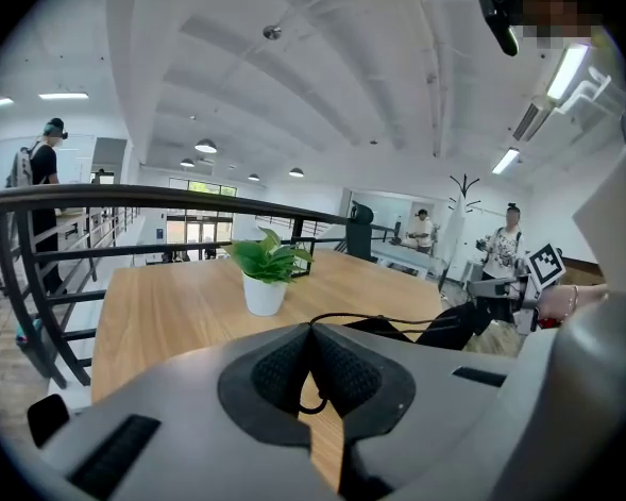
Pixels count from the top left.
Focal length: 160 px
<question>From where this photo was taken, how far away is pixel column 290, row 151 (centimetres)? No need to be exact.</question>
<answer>Roughly 545 cm.</answer>
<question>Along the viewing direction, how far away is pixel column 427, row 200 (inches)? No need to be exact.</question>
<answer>Depth: 163 in.</answer>
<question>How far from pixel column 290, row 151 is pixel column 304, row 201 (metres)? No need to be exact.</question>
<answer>Close to 2.01 m.</answer>
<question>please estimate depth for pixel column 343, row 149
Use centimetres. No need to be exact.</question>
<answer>It's 497 cm away.</answer>
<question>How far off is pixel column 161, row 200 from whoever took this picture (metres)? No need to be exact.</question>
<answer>Somewhere near 0.43 m.</answer>
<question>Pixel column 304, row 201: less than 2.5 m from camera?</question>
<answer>No.</answer>
